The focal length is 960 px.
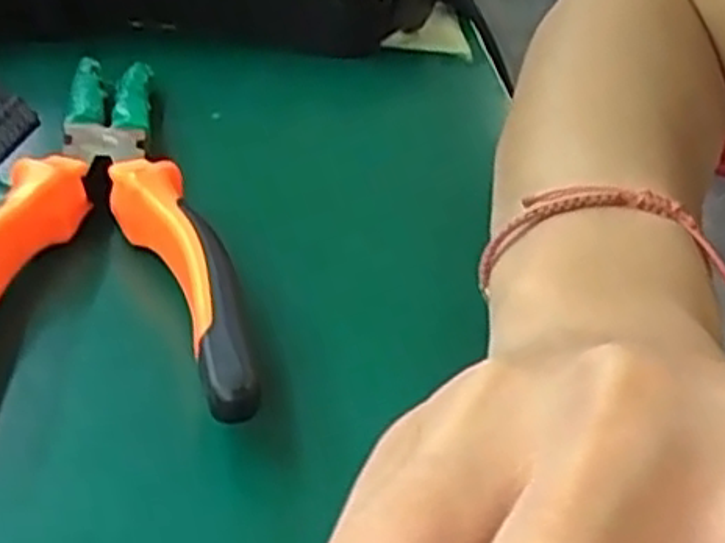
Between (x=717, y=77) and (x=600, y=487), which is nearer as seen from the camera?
(x=600, y=487)

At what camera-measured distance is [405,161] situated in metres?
0.457

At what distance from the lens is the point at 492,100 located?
46.8cm

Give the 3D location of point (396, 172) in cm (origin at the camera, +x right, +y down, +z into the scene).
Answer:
(1.6, -4.7, 45.9)

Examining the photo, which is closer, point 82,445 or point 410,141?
point 82,445

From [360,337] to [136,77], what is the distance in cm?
21.9

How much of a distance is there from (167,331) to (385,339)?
0.900ft

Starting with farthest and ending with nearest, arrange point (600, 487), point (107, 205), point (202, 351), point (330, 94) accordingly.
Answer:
point (330, 94), point (107, 205), point (202, 351), point (600, 487)

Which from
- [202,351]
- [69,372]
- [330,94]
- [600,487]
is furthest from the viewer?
[330,94]

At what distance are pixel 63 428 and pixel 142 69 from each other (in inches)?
6.83

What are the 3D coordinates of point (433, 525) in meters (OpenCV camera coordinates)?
(0.010, 0.035, 0.134)

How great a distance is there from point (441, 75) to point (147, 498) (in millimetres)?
285

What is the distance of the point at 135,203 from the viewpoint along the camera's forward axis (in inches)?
10.50

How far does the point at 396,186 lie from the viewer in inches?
18.29

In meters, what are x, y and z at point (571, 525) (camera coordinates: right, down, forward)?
(0.027, 0.033, 0.125)

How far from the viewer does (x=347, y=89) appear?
418mm

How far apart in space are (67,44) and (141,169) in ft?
0.518

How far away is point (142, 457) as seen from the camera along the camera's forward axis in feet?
0.716

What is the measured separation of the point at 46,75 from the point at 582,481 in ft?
1.093

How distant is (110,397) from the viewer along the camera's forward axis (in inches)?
9.25

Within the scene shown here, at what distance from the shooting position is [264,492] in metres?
0.215

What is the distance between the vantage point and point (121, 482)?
0.210 m

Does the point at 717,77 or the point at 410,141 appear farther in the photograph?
the point at 410,141
